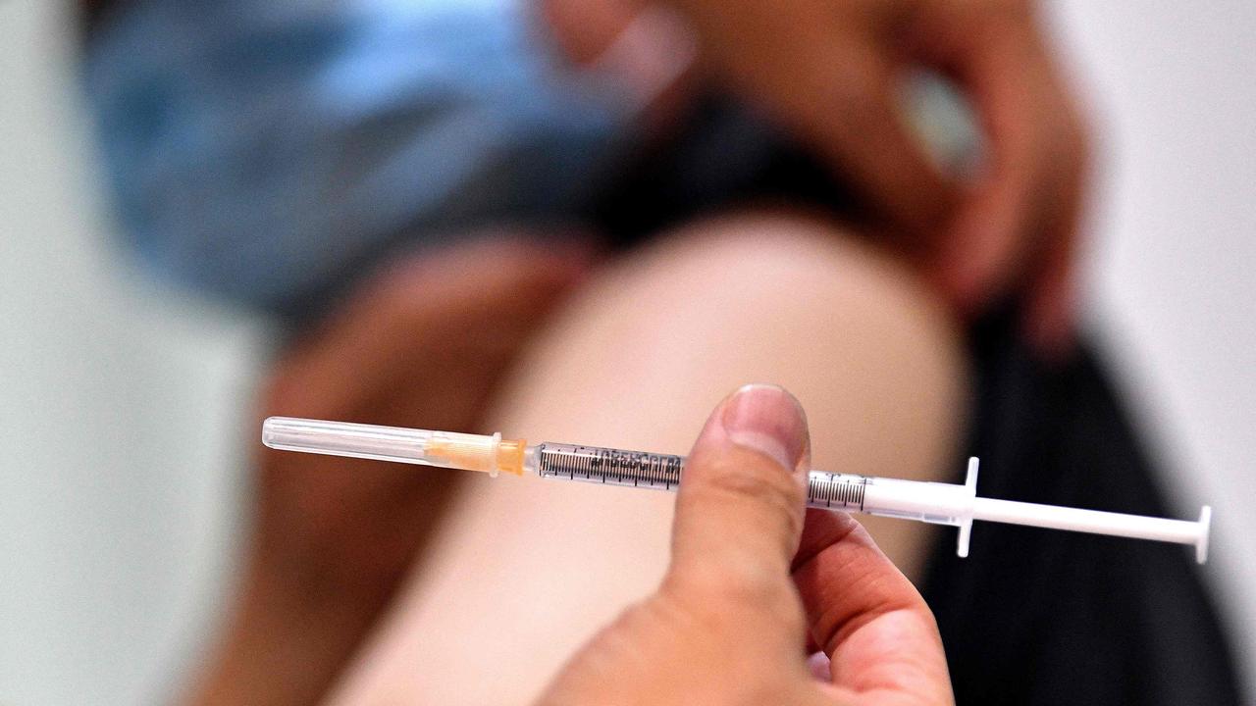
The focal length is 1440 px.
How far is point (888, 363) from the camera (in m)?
0.34
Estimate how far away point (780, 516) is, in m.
0.22
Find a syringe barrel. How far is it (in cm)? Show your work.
Location: (816, 482)
Endpoints: (530, 456), (971, 505)
Size in the image = √((971 − 530)² + (505 − 456)²) = 444 px
True size ≈ 7.6 cm
Distance from the camera = focal length × true size / size in the image = 1440 × 7.6 / 444 = 24.6 cm
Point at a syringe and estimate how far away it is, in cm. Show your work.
Location: (668, 478)
Endpoints: (261, 432), (1203, 530)
Size in the image = √((1203 − 261)² + (530 − 432)²) = 947 px
True size ≈ 16.3 cm
Distance from the camera = focal length × true size / size in the image = 1440 × 16.3 / 947 = 24.8 cm
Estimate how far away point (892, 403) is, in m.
0.33
